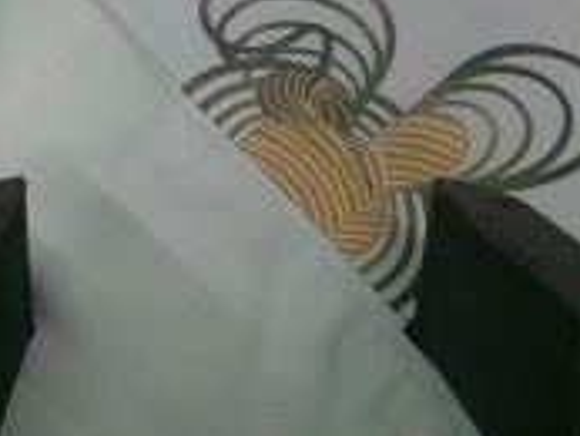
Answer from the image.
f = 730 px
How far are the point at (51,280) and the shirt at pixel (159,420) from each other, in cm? Roughly 3.1cm.
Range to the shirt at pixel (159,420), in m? Roughly 0.110m.
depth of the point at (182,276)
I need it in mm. Roughly 123mm.
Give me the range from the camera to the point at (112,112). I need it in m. Roughly 0.138m.
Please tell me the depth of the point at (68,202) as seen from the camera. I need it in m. Roughly 0.128m.
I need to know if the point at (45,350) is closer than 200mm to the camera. Yep.
